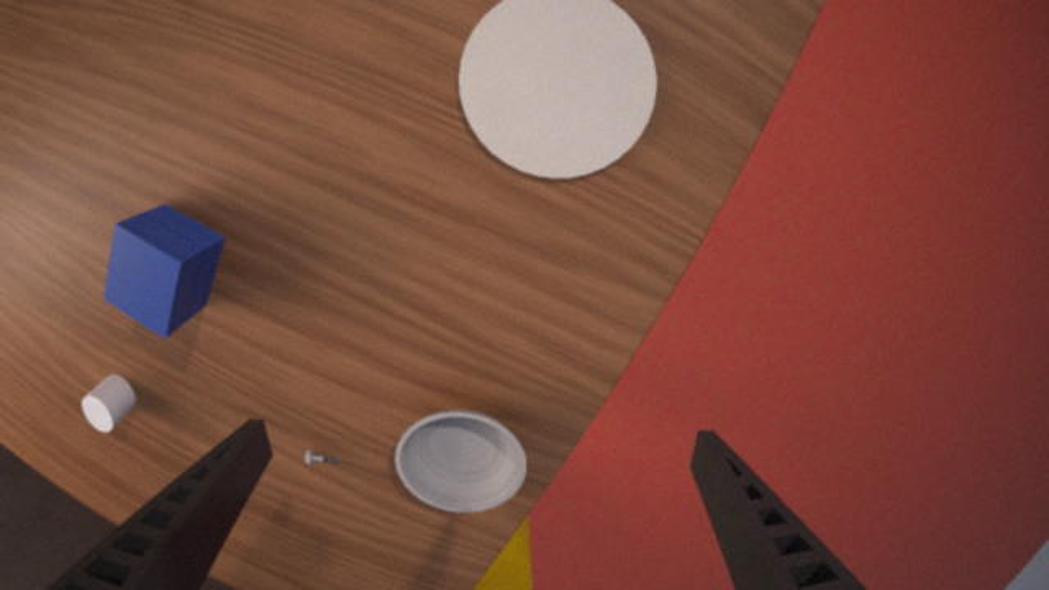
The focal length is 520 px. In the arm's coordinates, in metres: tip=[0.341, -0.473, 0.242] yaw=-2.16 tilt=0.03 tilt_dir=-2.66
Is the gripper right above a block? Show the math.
Block: at (161, 267)
Where the gripper would land: (493, 246)
Gap right in the picture ≈ -0.171 m
Gap up in the picture ≈ 0.005 m (as if seen from straight overhead; perspective puts the point's pixel below the landing spot)
Picture right, in the arm's axes = (cos(yaw), sin(yaw)) = (cos(-2.16), sin(-2.16)) = (-0.556, -0.831)
Picture up, in the arm's axes = (-sin(yaw), cos(yaw)) = (0.831, -0.556)
Move = gap right * picture right + gap up * picture up = -0.171 * (-0.556, -0.831) + 0.005 * (0.831, -0.556) = (0.099, 0.139) m
Target = tip + move = (0.341, -0.473) + (0.099, 0.139) = (0.440, -0.334) m
Length of the move = sqrt(0.099^2 + 0.139^2) = 0.171 m
Lined up (within 0.02 m)? 0.171 >= 0.02, so no
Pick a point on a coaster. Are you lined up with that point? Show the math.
Coaster: at (558, 84)
Where the gripper would land: (493, 246)
Gap right in the picture ≈ 0.031 m
Gap up in the picture ≈ 0.085 m
Picture right, in the arm's axes = (cos(yaw), sin(yaw)) = (cos(-2.16), sin(-2.16)) = (-0.556, -0.831)
Picture up, in the arm's axes = (-sin(yaw), cos(yaw)) = (0.831, -0.556)
Move = gap right * picture right + gap up * picture up = 0.031 * (-0.556, -0.831) + 0.085 * (0.831, -0.556) = (0.053, -0.073) m
Target = tip + move = (0.341, -0.473) + (0.053, -0.073) = (0.394, -0.546) m
Length of the move = sqrt(0.053^2 + (-0.073)^2) = 0.090 m
Lined up (within 0.02 m)? 0.090 >= 0.02, so no
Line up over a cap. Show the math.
Cap: at (108, 402)
Where the gripper would land: (493, 246)
Gap right in the picture ≈ -0.271 m
Gap up in the picture ≈ -0.098 m
Picture right, in the arm's axes = (cos(yaw), sin(yaw)) = (cos(-2.16), sin(-2.16)) = (-0.556, -0.831)
Picture up, in the arm's axes = (-sin(yaw), cos(yaw)) = (0.831, -0.556)
Move = gap right * picture right + gap up * picture up = -0.271 * (-0.556, -0.831) + (-0.098) * (0.831, -0.556) = (0.069, 0.280) m
Target = tip + move = (0.341, -0.473) + (0.069, 0.280) = (0.410, -0.193) m
Length of the move = sqrt(0.069^2 + 0.280^2) = 0.288 m
Lined up before the move (within 0.02 m)? 0.288 >= 0.02, so no
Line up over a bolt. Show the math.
Bolt: at (320, 458)
Where the gripper would land: (493, 246)
Gap right in the picture ≈ -0.117 m
Gap up in the picture ≈ -0.140 m
Picture right, in the arm's axes = (cos(yaw), sin(yaw)) = (cos(-2.16), sin(-2.16)) = (-0.556, -0.831)
Picture up, in the arm's axes = (-sin(yaw), cos(yaw)) = (0.831, -0.556)
Move = gap right * picture right + gap up * picture up = -0.117 * (-0.556, -0.831) + (-0.140) * (0.831, -0.556) = (-0.051, 0.175) m
Target = tip + move = (0.341, -0.473) + (-0.051, 0.175) = (0.290, -0.298) m
Length of the move = sqrt((-0.051)^2 + 0.175^2) = 0.182 m
Lined up before the move (within 0.02 m)? 0.182 >= 0.02, so no
